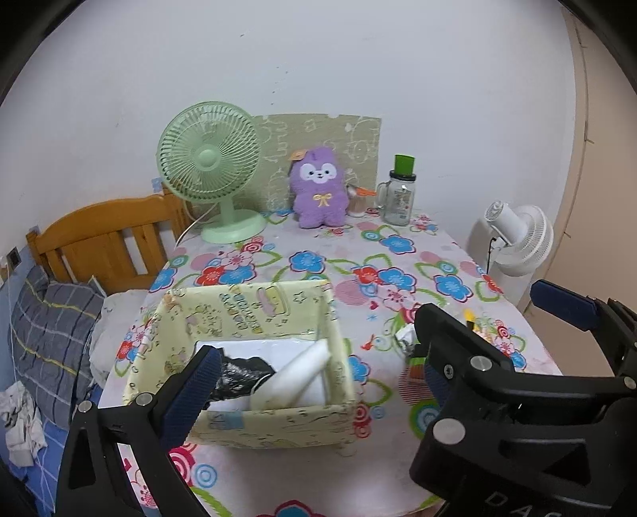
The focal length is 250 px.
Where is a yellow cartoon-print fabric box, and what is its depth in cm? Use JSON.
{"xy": [242, 311], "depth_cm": 27.3}
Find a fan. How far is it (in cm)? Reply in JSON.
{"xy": [209, 151], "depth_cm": 37.1}
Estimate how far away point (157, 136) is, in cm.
48.9
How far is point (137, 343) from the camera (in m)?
0.294
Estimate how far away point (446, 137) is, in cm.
60.9
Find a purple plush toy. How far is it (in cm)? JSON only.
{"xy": [317, 180], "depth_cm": 56.2}
